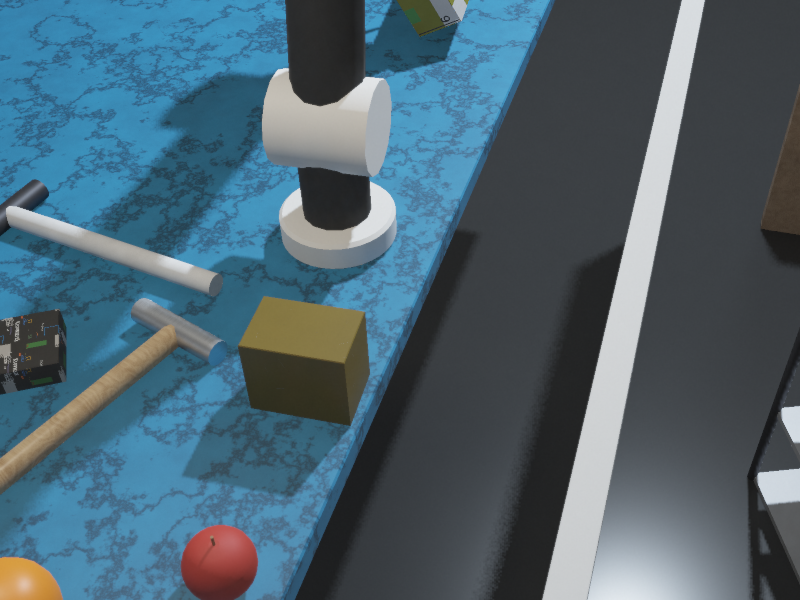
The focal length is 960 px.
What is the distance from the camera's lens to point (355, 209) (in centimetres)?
103.1

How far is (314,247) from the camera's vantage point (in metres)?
1.028

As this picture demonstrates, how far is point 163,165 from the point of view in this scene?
1.203 m

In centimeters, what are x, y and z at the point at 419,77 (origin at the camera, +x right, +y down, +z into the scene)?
(2.7, -30.9, 133.7)

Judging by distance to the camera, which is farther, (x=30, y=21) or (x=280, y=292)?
(x=30, y=21)

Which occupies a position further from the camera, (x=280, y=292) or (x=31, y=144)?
(x=31, y=144)

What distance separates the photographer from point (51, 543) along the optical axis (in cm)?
80.7

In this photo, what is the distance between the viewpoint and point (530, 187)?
245.1 centimetres

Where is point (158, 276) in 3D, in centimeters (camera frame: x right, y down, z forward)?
(-25.9, -2.5, 103.4)

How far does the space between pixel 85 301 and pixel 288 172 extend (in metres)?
0.299

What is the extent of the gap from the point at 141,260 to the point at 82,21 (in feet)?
2.088

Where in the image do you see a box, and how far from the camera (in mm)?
(305, 360), 840 mm

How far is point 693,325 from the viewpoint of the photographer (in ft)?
6.804

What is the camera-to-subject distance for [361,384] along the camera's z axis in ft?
2.968

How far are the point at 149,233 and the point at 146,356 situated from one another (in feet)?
0.730

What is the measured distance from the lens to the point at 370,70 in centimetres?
135.5

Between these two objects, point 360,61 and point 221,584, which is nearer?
point 221,584

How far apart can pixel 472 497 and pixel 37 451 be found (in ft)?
3.439
